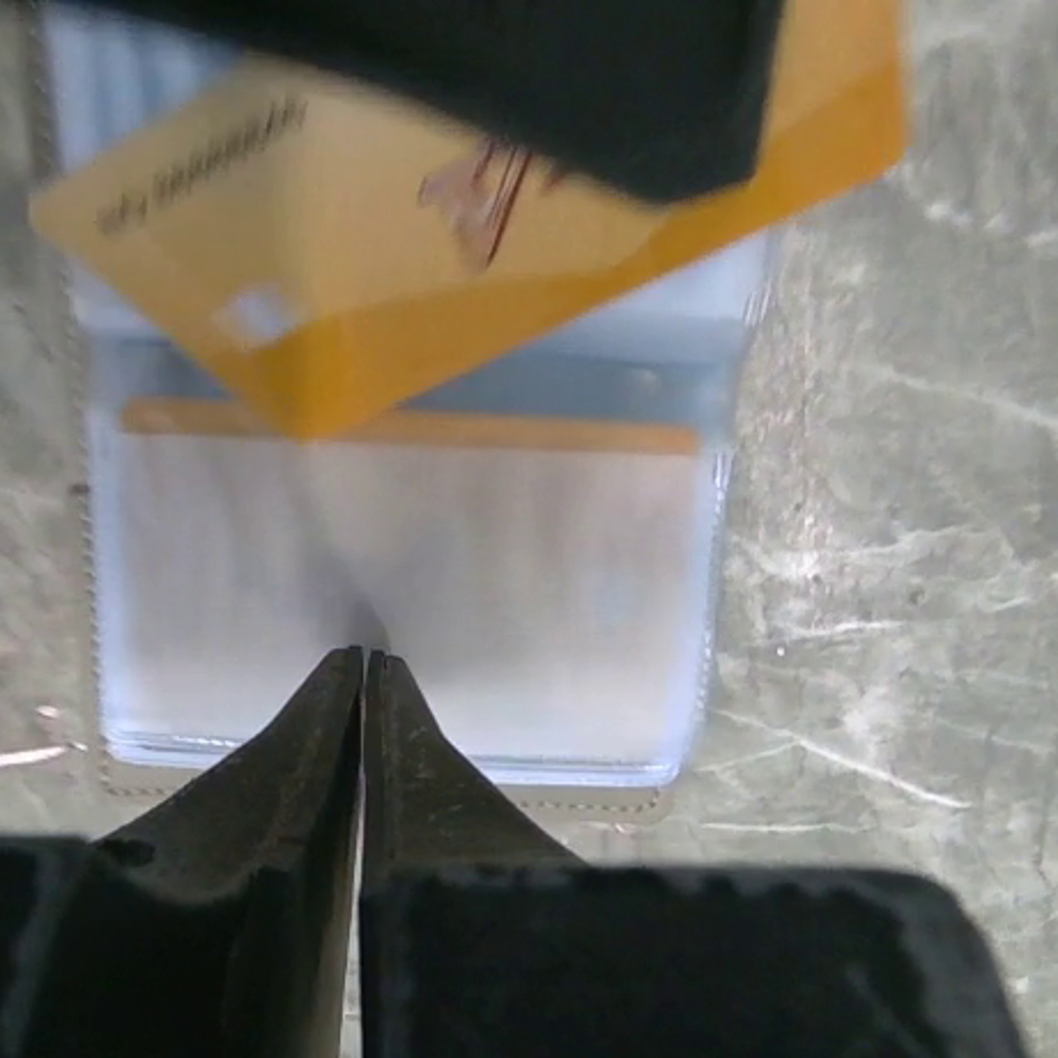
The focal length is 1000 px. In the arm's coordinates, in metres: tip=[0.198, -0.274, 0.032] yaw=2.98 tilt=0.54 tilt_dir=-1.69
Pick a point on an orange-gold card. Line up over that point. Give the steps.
Orange-gold card: at (378, 228)
Going straight down, the gripper lands at: (371, 637)
Error right in the image: about 0.004 m
Error up in the image: about 0.064 m
Image right, in the arm's axes = (cos(yaw), sin(yaw)) = (cos(2.98), sin(2.98)) = (-0.987, 0.161)
Image up, in the arm's axes = (-sin(yaw), cos(yaw)) = (-0.161, -0.987)
Move = error right * image right + error up * image up = 0.004 * (-0.987, 0.161) + 0.064 * (-0.161, -0.987) = (-0.014, -0.063) m
New position = tip + move = (0.198, -0.274) + (-0.014, -0.063) = (0.184, -0.337) m
Length of the move = sqrt((-0.014)^2 + (-0.063)^2) = 0.065 m
Lined up before the move (within 0.02 m)? 0.065 >= 0.02, so no
